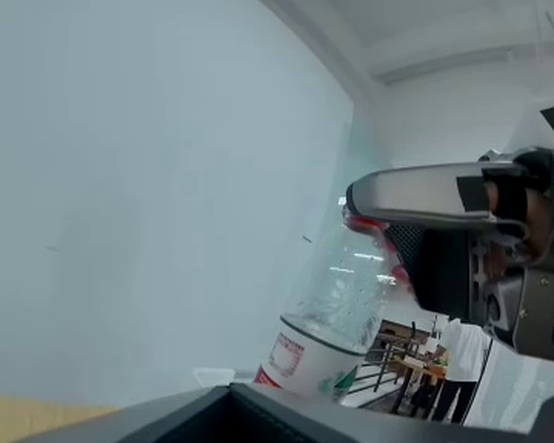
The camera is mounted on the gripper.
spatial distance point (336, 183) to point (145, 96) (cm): 110
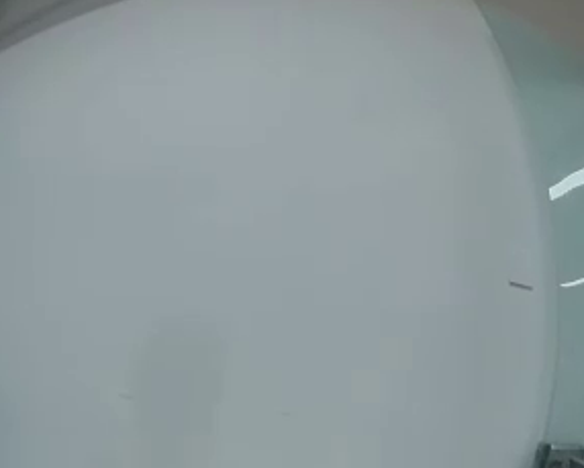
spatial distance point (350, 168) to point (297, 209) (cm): 18
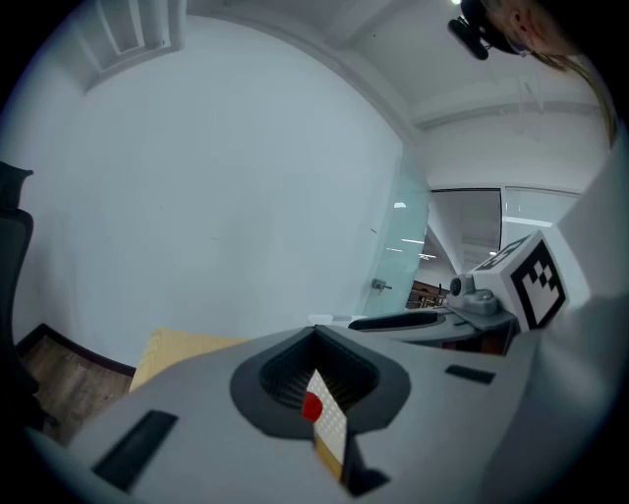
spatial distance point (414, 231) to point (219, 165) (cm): 173
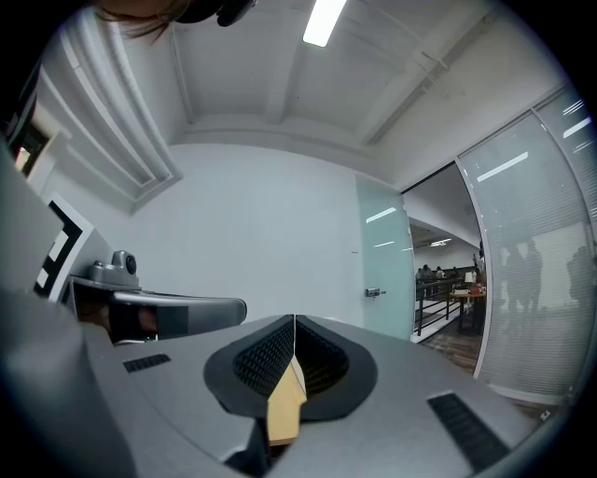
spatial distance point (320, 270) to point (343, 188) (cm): 99
